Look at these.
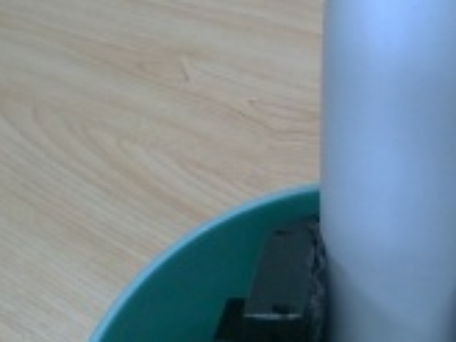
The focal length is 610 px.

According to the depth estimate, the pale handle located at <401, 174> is 8.3 centimetres from the camera.
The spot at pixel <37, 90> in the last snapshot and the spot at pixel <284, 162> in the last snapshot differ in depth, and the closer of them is the spot at pixel <284, 162> in the last snapshot.
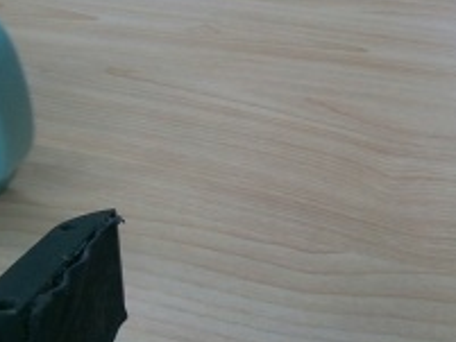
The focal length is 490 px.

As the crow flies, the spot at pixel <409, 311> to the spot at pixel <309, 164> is 8.4 centimetres.
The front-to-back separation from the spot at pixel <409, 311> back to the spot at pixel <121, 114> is 9.1 centimetres.
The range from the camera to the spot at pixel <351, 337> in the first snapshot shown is 8.6 centimetres.
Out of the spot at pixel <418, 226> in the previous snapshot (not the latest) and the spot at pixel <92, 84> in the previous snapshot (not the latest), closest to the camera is the spot at pixel <418, 226> in the previous snapshot (not the latest).
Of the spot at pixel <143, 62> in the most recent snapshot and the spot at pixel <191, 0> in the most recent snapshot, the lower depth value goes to the spot at pixel <143, 62> in the most recent snapshot.
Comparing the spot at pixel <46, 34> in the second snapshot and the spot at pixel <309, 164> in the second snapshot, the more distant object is the spot at pixel <46, 34> in the second snapshot.
